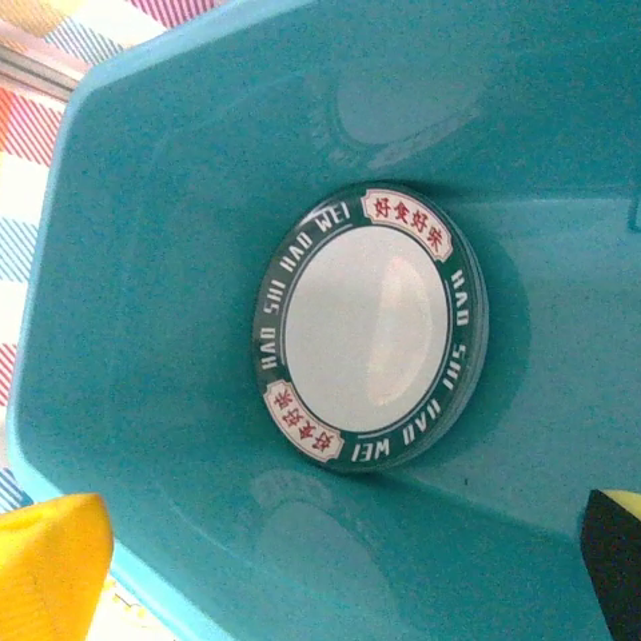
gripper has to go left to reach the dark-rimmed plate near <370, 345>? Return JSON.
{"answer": false}
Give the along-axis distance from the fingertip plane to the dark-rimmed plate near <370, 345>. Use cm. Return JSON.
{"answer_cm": 22.9}
